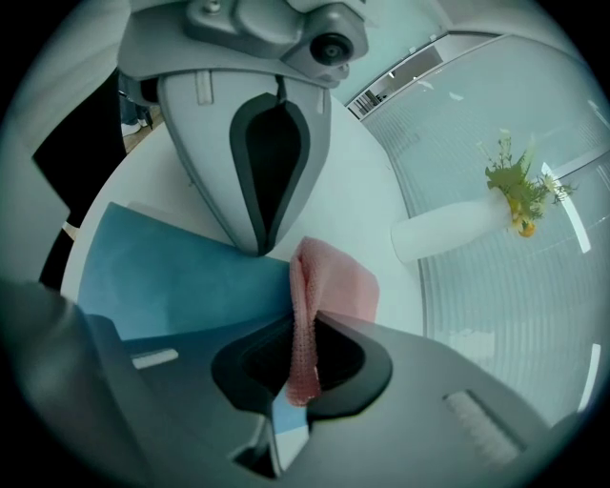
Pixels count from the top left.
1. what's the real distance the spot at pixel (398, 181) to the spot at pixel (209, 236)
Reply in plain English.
I'd say 75.4 cm.
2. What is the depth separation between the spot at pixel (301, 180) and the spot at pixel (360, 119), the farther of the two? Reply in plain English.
92.6 cm, approximately.
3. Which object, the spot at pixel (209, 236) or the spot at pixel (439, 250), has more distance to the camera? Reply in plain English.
I think the spot at pixel (439, 250).
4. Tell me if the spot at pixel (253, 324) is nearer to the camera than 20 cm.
Yes.
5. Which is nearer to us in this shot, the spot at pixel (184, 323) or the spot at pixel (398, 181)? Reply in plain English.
The spot at pixel (184, 323) is nearer the lens.
